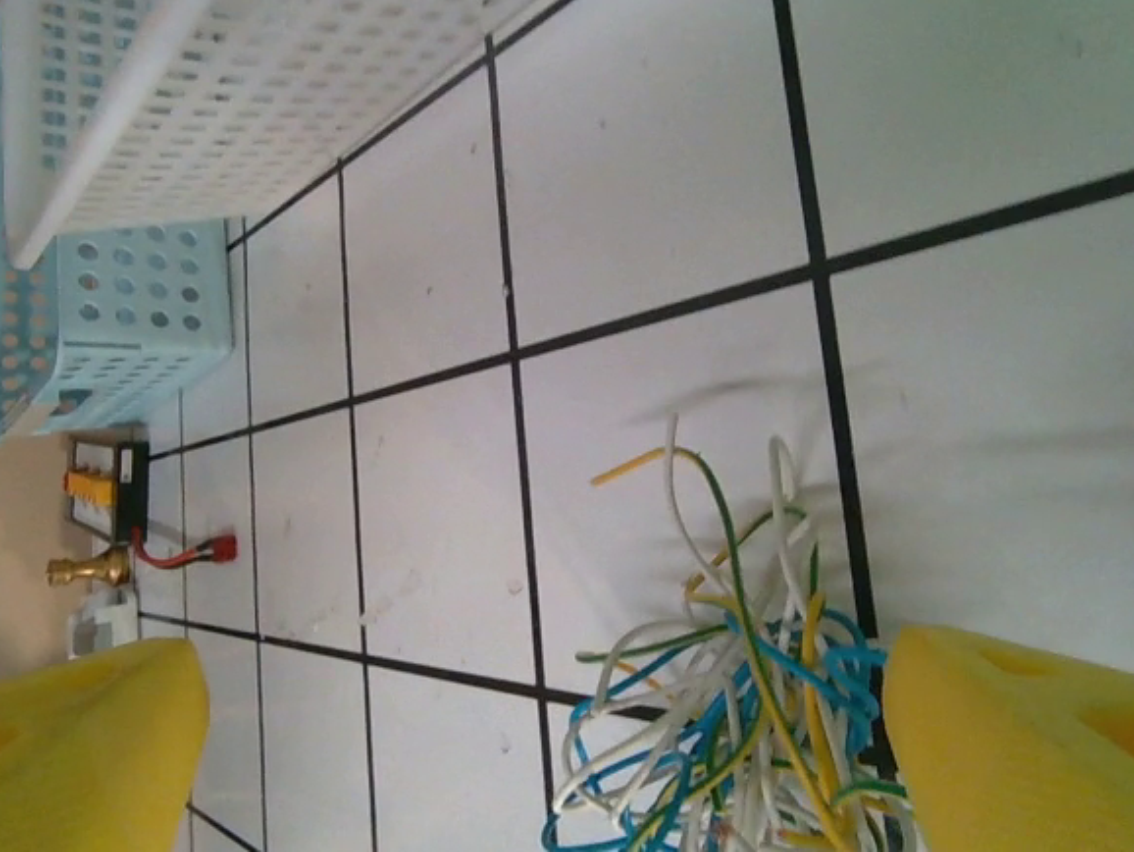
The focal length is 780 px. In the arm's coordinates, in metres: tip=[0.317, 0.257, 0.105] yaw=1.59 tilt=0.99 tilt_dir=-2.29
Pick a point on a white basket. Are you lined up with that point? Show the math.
White basket: pixel (224, 48)
Spot straight below the gripper: (887, 595)
Offset right in the image ≈ -0.115 m
Offset up in the image ≈ 0.135 m
Image right, in the arm's axes = (cos(yaw), sin(yaw)) = (cos(1.59), sin(1.59)) = (-0.019, 1.000)
Image up, in the arm's axes = (-sin(yaw), cos(yaw)) = (-1.000, -0.019)
Move = offset right × image right + offset up × image up = -0.115 × (-0.019, 1.000) + 0.135 × (-1.000, -0.019) = (-0.133, -0.118) m
Target = tip + move = (0.317, 0.257) + (-0.133, -0.118) = (0.184, 0.139) m
Length of the move = √((-0.133)² + (-0.118)²) = 0.178 m
Lined up (within 0.02 m)? 0.178 ≥ 0.02, so no
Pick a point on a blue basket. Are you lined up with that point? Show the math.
Blue basket: pixel (120, 317)
Spot straight below the gripper: (887, 595)
Offset right in the image ≈ -0.318 m
Offset up in the image ≈ 0.106 m
Image right, in the arm's axes = (cos(yaw), sin(yaw)) = (cos(1.59), sin(1.59)) = (-0.019, 1.000)
Image up, in the arm's axes = (-sin(yaw), cos(yaw)) = (-1.000, -0.019)
Move = offset right × image right + offset up × image up = -0.318 × (-0.019, 1.000) + 0.106 × (-1.000, -0.019) = (-0.100, -0.320) m
Target = tip + move = (0.317, 0.257) + (-0.100, -0.320) = (0.217, -0.063) m
Length of the move = √((-0.100)² + (-0.320)²) = 0.335 m
Lined up (within 0.02 m)? 0.335 ≥ 0.02, so no
